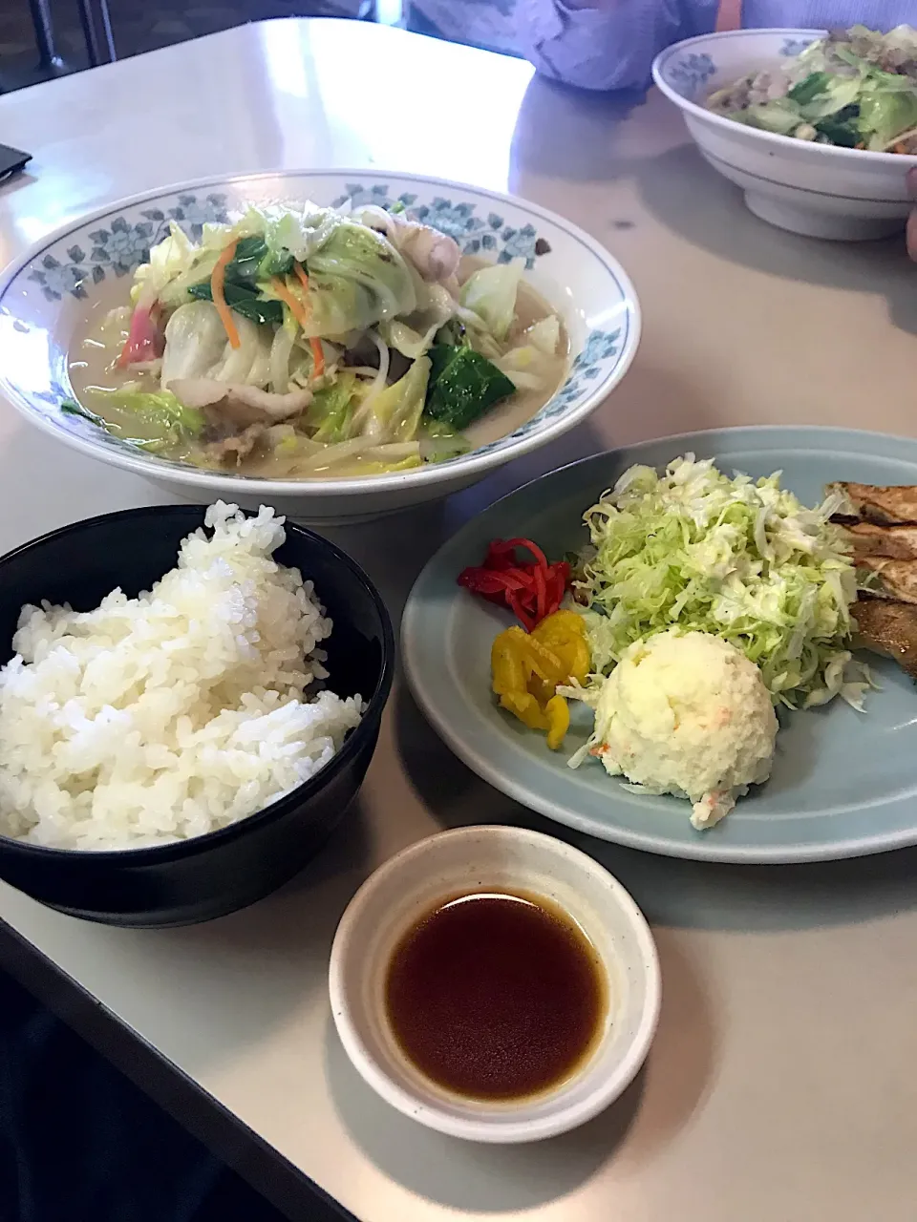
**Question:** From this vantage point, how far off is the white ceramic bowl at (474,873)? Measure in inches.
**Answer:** It's roughly 17.5 inches from the lens.

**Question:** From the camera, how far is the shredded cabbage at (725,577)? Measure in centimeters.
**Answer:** Roughly 51.7 centimeters.

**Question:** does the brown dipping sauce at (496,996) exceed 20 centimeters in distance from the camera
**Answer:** yep

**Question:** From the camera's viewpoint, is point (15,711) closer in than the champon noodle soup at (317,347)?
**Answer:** yep

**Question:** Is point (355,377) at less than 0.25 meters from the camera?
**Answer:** nope

